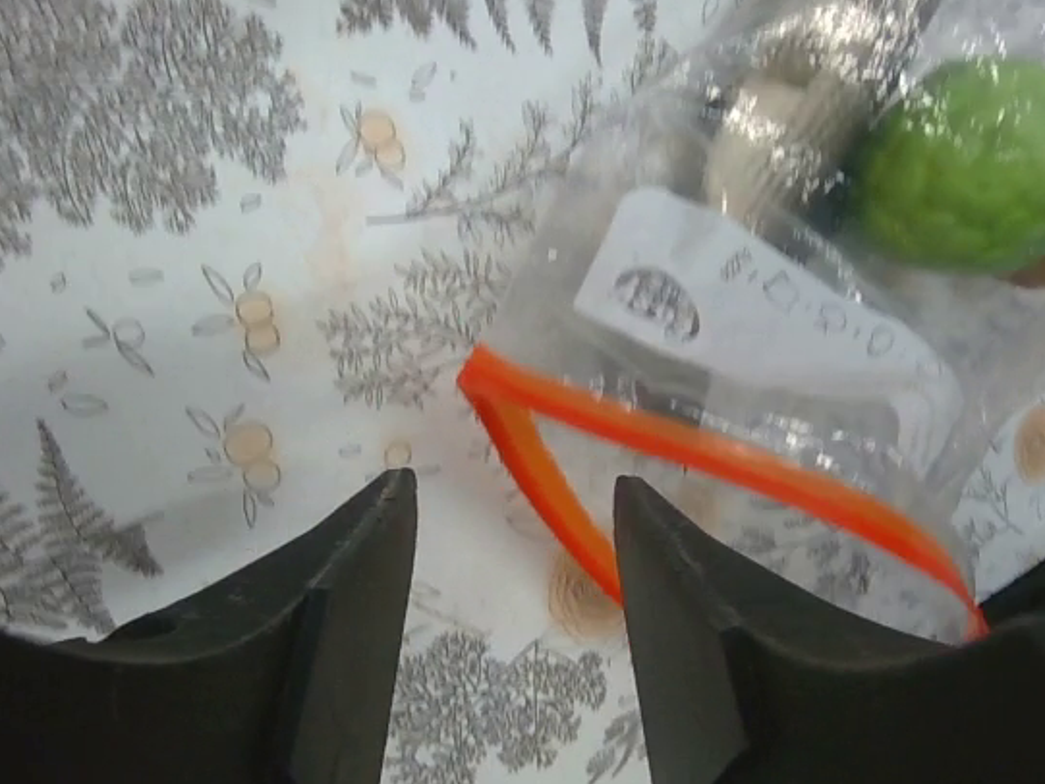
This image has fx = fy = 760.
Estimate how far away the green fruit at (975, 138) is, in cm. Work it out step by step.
Actual size ~ 6.9 cm
Edges: (964, 269), (983, 59)
Size in the image = sqrt((983 - 964)**2 + (269 - 59)**2) = 211 px
Distance from the camera = focal length * actual size / size in the image = 760 * 6.9 / 211 = 24.9 cm
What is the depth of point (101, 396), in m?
0.190
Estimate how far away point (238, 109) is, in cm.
19.6
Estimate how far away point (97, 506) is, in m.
0.193
